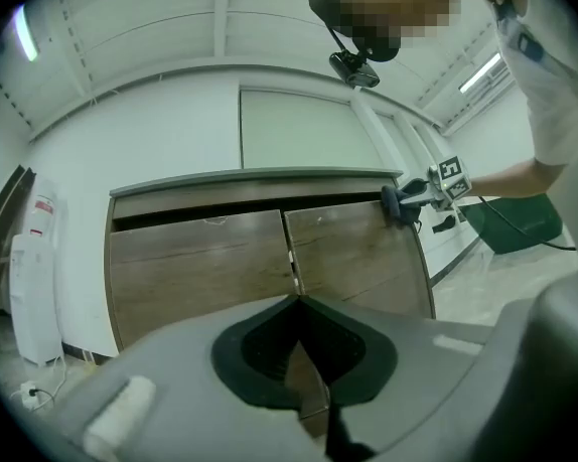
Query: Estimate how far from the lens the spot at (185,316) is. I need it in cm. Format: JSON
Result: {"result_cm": 20.6}
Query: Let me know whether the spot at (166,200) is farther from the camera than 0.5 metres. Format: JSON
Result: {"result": false}
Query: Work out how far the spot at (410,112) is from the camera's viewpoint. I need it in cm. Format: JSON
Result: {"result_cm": 180.6}
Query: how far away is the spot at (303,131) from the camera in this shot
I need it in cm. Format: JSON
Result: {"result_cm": 126.6}
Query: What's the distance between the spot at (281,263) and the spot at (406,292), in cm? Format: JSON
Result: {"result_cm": 31.9}
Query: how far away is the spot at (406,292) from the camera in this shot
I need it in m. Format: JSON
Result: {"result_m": 0.305}
